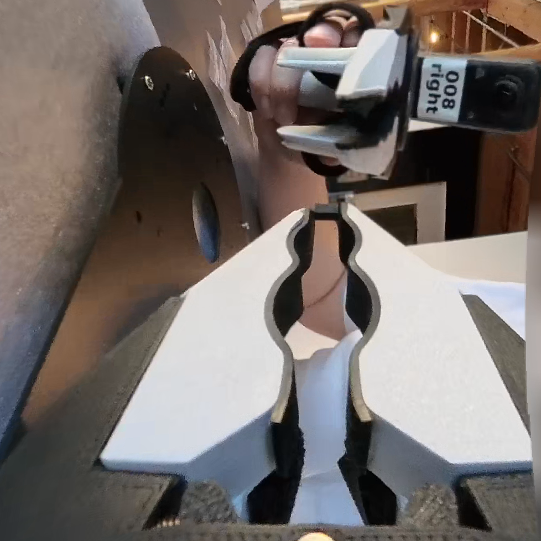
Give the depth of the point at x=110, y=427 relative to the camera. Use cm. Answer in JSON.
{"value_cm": 7.5}

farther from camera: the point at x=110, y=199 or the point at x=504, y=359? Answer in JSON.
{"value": "point at x=110, y=199"}

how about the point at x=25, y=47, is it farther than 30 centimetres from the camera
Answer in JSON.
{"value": false}

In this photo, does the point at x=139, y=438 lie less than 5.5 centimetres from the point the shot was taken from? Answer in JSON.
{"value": false}

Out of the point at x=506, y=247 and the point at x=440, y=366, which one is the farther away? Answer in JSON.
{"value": "point at x=506, y=247"}

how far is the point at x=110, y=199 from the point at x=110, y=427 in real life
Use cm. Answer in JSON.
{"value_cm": 8.4}

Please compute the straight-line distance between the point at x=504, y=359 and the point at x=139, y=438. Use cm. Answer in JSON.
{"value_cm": 6.2}

